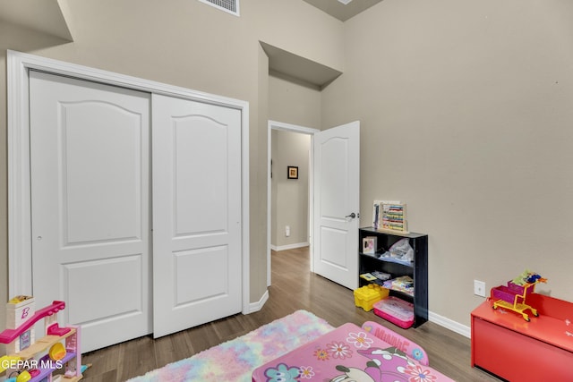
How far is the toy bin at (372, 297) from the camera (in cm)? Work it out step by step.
Edge pixels: (353, 293), (389, 293)
Physical size ≈ 37.8 cm
Size in pixels = 389 - 353 = 36 px
Focal length ≈ 240 px
Distance = focal length · physical size / size in pixels = 240 · 37.8 / 36 = 252.0 cm
